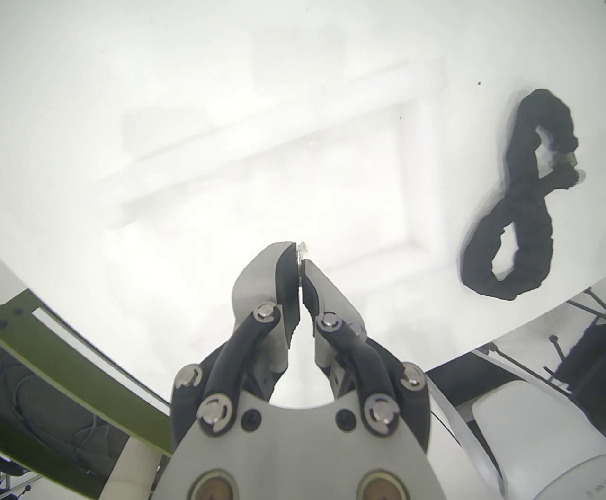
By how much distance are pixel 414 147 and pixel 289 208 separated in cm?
12.6

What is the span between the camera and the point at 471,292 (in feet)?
0.93

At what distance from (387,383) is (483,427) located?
58.0 cm

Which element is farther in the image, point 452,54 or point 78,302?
point 78,302

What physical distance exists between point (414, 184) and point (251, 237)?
0.538ft

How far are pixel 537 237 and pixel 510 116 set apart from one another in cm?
13.6

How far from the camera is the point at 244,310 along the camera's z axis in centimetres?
10.1

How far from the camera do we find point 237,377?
0.227 feet

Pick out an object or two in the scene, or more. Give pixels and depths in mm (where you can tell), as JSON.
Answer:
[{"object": "key", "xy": [301, 246]}, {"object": "shallow white foam tray", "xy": [331, 190], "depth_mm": 201}, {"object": "lock", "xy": [521, 207], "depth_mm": 223}]

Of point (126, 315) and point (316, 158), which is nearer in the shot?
point (316, 158)

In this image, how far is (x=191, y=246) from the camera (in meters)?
0.21

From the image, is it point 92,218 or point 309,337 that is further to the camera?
point 309,337

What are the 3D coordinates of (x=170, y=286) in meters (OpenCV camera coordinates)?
(-0.131, 0.030, 0.232)

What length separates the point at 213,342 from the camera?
0.27 meters

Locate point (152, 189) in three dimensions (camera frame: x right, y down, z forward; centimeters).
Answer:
(-12.3, -5.8, 19.0)

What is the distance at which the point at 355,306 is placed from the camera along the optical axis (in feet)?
0.89

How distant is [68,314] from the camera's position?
0.773ft

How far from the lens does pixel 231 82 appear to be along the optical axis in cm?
16.6
